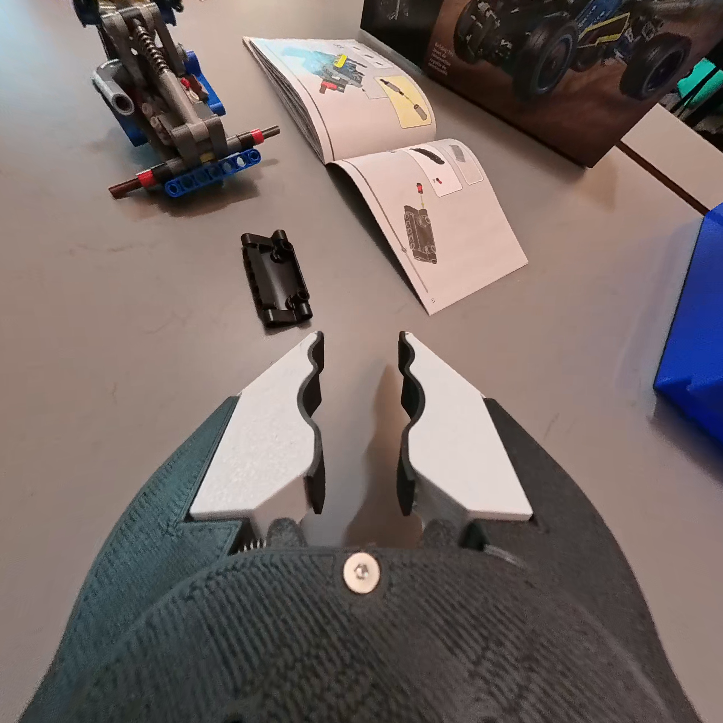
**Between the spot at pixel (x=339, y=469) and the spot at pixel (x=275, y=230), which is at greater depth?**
The spot at pixel (x=275, y=230).

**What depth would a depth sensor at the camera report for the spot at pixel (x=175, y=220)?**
Close to 17.0 cm.

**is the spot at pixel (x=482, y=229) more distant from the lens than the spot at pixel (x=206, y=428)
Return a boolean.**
true

